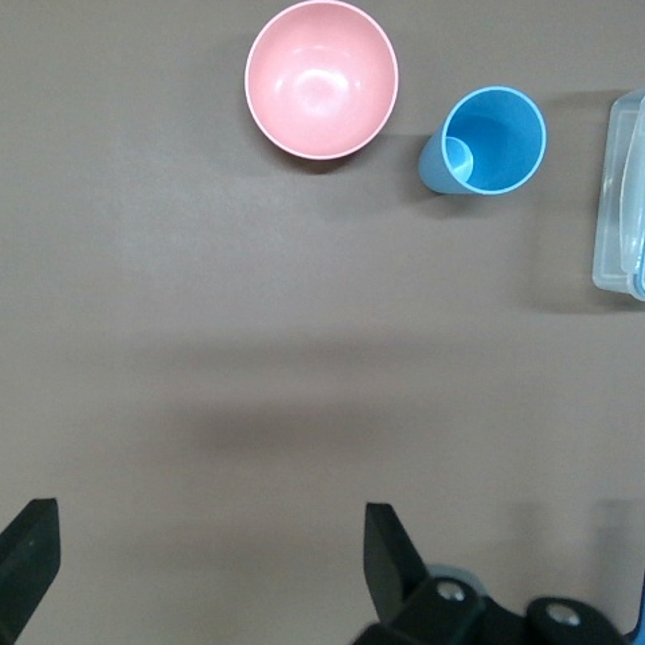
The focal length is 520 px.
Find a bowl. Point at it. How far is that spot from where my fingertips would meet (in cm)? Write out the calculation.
Where the fingertips would meet: pixel (216, 513), depth ≈ 16.4 cm
Bowl: pixel (320, 74), depth ≈ 48.8 cm
Ahead = object depth - fingertip depth = 48.8 - 16.4 = 32.4 cm
Right of the fingertips ≈ 7.7 cm
Down from the fingertips ≈ -29.6 cm
Total distance = sqrt(ahead^2 + right^2 + down^2) = sqrt(32.4^2 + 7.7^2 + (-29.6)^2) = 44.6 cm
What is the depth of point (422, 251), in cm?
52.6
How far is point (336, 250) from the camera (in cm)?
52.6
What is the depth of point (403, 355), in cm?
53.9
